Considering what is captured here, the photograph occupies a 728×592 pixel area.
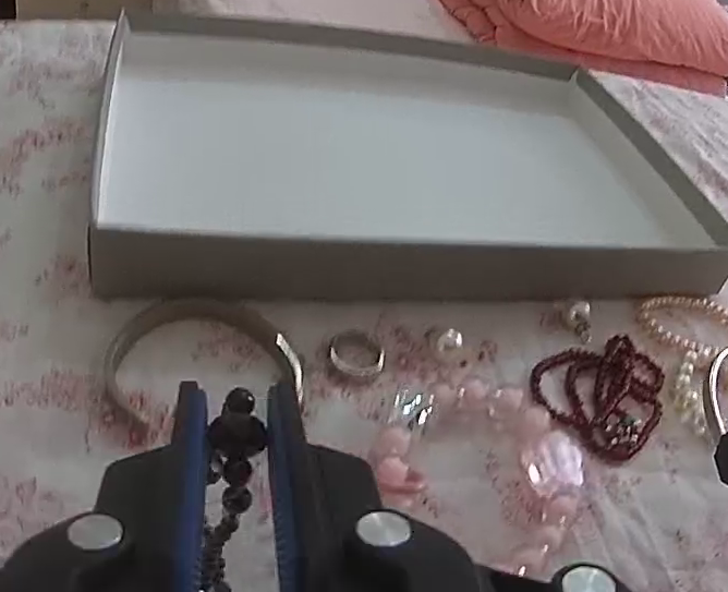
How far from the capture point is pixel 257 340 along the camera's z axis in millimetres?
247

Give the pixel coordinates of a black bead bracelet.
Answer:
(230,510)

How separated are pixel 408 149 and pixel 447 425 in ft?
0.60

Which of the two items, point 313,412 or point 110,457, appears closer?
point 110,457

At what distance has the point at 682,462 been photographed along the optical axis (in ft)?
0.83

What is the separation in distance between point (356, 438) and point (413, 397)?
31 millimetres

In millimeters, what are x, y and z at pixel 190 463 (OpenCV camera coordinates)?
(-24, 24, 90)

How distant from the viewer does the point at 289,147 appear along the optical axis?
344mm

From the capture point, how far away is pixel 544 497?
226mm

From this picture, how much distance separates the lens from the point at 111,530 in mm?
70

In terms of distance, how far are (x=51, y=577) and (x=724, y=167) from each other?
55.6 centimetres

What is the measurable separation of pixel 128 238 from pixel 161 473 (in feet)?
0.50

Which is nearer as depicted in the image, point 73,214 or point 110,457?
point 110,457

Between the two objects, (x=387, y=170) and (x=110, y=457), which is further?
(x=387, y=170)

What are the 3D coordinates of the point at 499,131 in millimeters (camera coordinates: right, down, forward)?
(89, -103, 416)

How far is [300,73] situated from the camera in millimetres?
406

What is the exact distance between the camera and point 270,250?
0.24 m

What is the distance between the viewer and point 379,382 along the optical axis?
0.25 meters
